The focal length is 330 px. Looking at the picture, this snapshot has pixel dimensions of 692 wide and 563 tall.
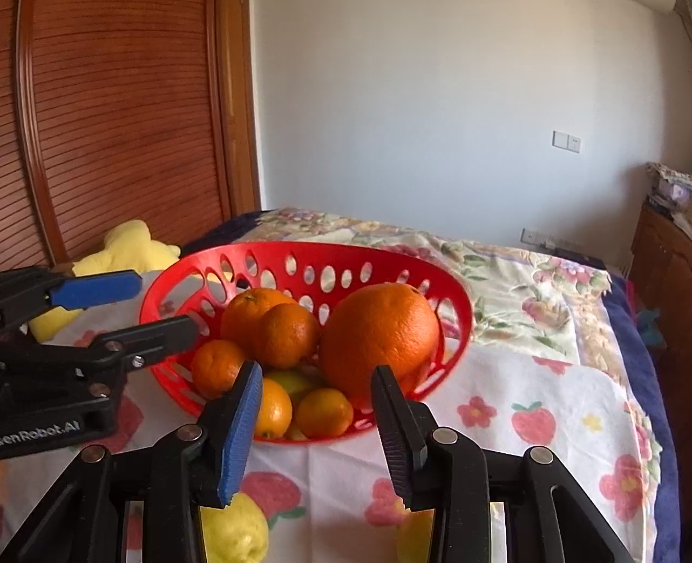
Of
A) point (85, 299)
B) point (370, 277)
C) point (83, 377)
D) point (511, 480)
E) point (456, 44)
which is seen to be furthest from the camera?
point (456, 44)

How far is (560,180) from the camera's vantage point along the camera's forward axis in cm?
154.3

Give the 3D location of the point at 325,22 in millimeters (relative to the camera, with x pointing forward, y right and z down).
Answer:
(1556, -83, -1552)

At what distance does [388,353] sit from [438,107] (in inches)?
71.96

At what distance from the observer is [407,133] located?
5.819 feet

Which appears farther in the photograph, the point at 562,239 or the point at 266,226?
the point at 562,239

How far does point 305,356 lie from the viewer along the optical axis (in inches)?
8.45

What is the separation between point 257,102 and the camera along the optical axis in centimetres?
198.2

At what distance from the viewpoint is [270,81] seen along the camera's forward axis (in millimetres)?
1874

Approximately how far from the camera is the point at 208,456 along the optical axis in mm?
69

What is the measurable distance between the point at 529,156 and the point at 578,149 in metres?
0.313

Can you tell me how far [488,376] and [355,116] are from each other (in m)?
1.870

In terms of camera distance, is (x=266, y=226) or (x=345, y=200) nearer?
(x=266, y=226)

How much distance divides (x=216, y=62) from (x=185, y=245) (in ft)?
2.223

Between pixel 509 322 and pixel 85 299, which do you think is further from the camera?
pixel 509 322

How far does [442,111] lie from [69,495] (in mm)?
1970

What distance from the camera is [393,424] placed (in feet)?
0.287

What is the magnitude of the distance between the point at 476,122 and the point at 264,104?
136.7 cm

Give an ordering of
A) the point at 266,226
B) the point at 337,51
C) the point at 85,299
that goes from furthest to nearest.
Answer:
the point at 337,51 → the point at 266,226 → the point at 85,299

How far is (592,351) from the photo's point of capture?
70.0 centimetres

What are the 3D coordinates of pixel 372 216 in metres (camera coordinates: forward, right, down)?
(2.127, 0.173, -0.420)

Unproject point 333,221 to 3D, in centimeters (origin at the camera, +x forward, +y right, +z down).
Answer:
(131.6, -4.7, -23.8)

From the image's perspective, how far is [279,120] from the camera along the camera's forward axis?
2.009 m
